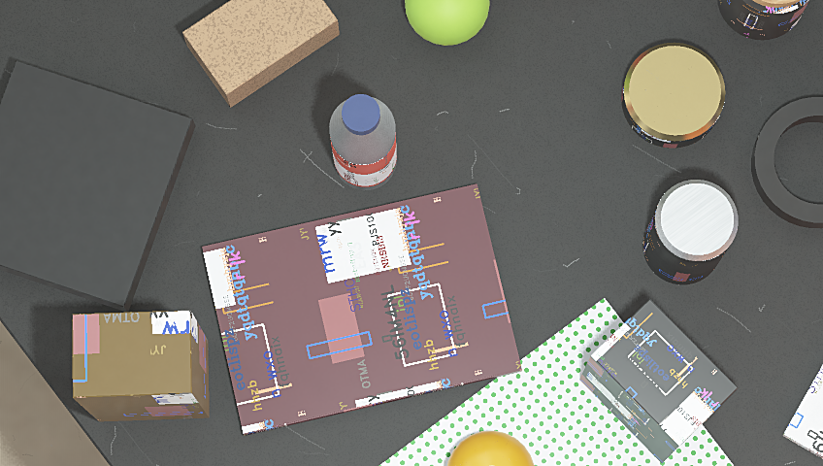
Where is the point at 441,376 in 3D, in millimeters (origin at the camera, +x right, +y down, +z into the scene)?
(24, 119, 2081)

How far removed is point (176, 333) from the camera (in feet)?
6.348

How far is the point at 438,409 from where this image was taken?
6.848 feet

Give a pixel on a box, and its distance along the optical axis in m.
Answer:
(257, 41), 2.098 m

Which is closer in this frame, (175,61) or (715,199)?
(715,199)

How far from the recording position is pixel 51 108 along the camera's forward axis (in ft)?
6.908

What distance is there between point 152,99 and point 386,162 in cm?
22.5

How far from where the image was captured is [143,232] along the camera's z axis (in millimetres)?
2086

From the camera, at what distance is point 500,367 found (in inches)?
81.99

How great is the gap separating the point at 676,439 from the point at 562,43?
0.390 m

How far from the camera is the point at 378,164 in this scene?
2036 millimetres

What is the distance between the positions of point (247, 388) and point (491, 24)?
37.5 cm

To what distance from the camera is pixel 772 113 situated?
213.4cm

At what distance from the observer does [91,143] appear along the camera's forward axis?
2.100m

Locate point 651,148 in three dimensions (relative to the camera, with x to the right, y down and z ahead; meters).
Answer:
(0.203, -0.072, 2.128)

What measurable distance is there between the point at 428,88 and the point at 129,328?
365 millimetres
